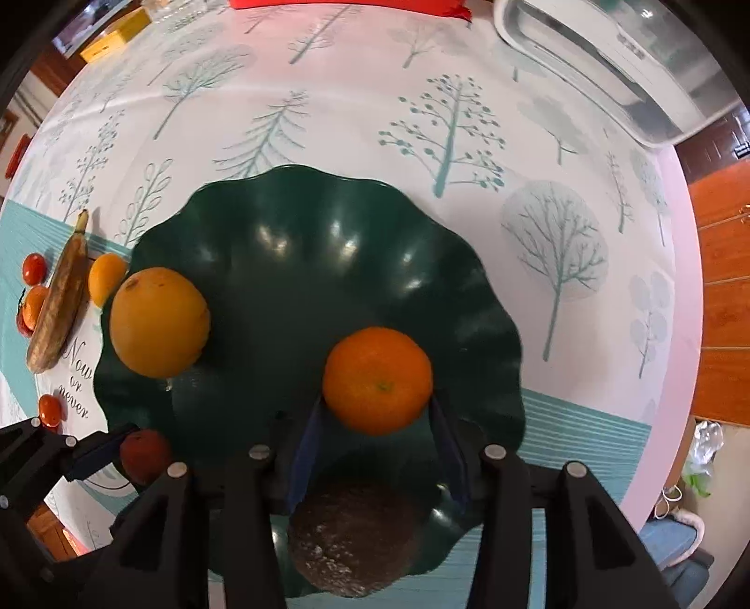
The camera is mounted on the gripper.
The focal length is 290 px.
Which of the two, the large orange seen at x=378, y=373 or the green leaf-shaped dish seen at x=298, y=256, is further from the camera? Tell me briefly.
The green leaf-shaped dish is further.
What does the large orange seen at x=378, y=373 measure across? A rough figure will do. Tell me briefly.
roughly 43 millimeters
